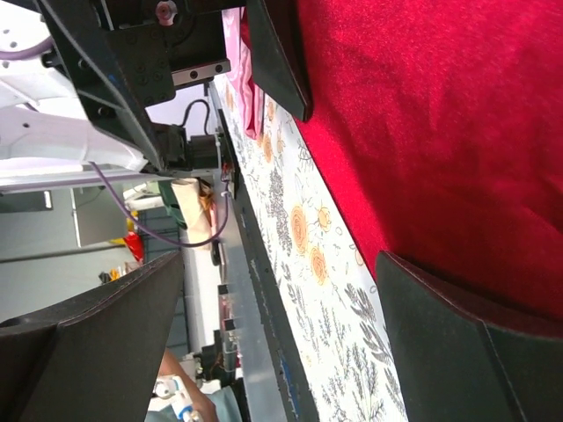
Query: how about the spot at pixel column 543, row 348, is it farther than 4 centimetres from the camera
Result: Yes.
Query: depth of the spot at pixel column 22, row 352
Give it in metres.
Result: ~0.058 metres.
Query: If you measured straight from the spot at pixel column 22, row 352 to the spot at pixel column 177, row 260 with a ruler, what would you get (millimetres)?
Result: ~83 millimetres.
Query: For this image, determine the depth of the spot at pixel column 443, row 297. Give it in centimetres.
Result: ~9.3 centimetres.
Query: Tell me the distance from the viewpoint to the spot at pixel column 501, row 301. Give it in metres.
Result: ~0.098 metres.
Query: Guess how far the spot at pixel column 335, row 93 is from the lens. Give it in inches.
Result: ~7.3 inches.
